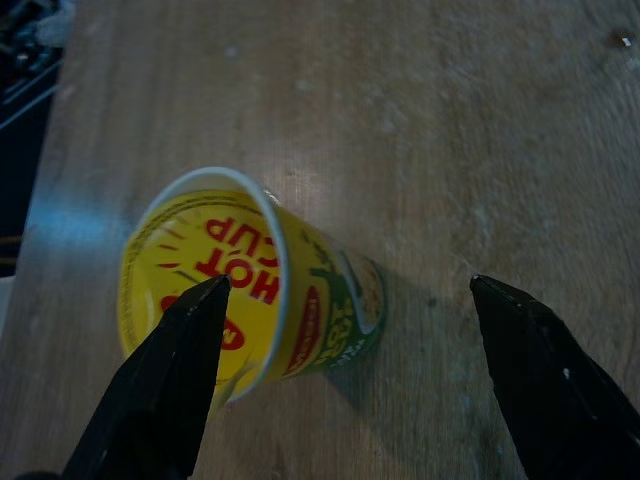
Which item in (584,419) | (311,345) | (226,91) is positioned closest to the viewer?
(584,419)

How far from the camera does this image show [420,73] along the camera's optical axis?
0.731 ft

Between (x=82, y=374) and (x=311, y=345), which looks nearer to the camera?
(x=311, y=345)

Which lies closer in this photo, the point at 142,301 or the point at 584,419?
the point at 584,419

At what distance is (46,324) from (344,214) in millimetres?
323

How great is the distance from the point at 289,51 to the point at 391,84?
89 millimetres

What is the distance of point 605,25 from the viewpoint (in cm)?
18.0

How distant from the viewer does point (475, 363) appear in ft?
0.593

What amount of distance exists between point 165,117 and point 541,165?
0.959 feet

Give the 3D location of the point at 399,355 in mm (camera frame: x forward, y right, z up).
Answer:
(198, 37, -57)

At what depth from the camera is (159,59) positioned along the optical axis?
0.369 metres

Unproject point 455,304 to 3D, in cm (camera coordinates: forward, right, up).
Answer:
(19.0, 6.2, -3.1)

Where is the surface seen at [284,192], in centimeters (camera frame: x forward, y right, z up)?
(25.9, -2.5, 3.0)

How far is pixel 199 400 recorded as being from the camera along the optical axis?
8.3 cm

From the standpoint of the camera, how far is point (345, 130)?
242mm

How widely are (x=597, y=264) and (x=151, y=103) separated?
1.159 feet

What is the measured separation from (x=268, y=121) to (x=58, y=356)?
0.281m

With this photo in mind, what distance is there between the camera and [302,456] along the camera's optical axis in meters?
0.215

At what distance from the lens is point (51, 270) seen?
39.4cm

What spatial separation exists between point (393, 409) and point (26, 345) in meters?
0.376

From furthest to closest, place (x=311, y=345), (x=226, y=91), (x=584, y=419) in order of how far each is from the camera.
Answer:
(x=226, y=91), (x=311, y=345), (x=584, y=419)

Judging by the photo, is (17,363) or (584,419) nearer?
(584,419)

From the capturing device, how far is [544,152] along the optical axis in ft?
0.600
